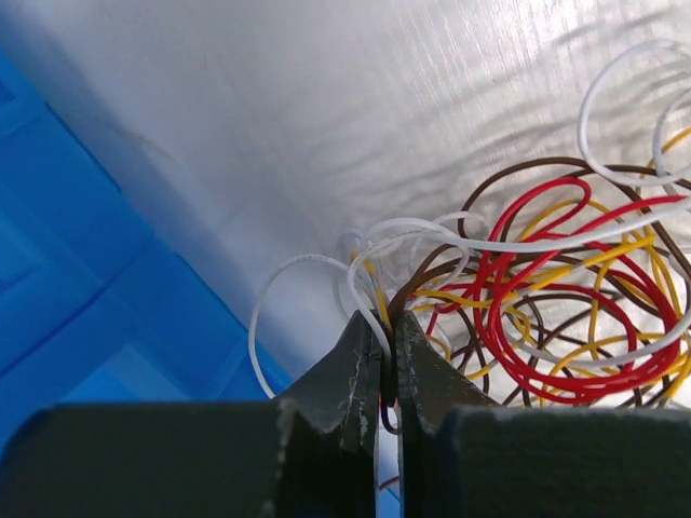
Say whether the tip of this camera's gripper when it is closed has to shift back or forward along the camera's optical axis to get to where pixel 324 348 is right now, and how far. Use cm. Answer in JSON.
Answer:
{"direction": "forward", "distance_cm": 5.2}

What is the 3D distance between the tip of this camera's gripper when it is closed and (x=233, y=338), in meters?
0.057

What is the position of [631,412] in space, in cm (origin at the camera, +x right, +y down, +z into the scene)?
(2.0, 1.1, 3.0)

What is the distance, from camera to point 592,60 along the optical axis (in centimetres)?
12.4

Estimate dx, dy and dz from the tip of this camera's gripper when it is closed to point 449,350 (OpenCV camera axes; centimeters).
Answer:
(2.5, 1.5, 2.7)

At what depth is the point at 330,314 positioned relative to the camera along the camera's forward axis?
7.64 inches

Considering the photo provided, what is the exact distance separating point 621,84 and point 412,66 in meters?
0.060

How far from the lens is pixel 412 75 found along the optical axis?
0.138 meters

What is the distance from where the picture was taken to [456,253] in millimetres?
152

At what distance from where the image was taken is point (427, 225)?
0.149 m

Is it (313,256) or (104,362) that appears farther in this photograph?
(313,256)

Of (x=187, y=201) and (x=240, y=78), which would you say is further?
(x=187, y=201)

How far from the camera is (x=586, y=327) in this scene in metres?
0.162

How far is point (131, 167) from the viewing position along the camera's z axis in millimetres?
171

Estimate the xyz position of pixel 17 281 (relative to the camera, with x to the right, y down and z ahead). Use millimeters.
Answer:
(-76, 5, 117)

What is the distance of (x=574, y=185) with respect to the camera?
13.7 cm

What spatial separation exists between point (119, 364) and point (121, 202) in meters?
0.049

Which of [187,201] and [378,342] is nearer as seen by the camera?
[378,342]

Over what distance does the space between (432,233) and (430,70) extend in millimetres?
49

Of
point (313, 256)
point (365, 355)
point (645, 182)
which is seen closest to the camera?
point (365, 355)

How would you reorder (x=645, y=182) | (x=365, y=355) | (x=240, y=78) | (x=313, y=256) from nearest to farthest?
(x=365, y=355) < (x=645, y=182) < (x=240, y=78) < (x=313, y=256)

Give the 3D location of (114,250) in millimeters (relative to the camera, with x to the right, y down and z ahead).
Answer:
(-64, -2, 139)

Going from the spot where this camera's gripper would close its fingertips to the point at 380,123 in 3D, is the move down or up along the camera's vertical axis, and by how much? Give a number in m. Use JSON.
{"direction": "up", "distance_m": 0.063}

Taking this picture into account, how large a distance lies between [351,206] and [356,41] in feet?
0.178

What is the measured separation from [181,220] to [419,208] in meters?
0.087

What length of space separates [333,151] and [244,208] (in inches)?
1.66

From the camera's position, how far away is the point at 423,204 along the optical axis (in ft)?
0.524
